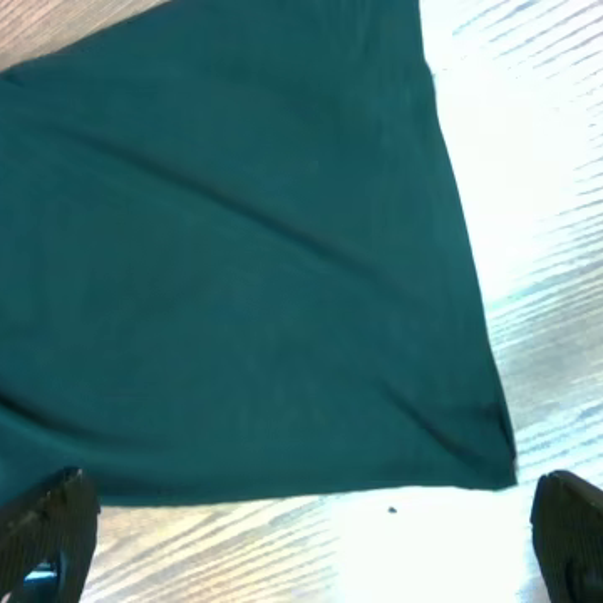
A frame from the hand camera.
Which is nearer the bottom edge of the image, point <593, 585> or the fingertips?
Point <593, 585>.

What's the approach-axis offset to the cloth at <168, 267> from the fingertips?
0.356 m.

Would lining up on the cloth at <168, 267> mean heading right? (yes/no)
No.

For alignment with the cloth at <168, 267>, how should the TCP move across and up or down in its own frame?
Left by 0.125 m and down by 0.095 m.

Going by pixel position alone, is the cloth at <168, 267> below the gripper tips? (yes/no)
No.

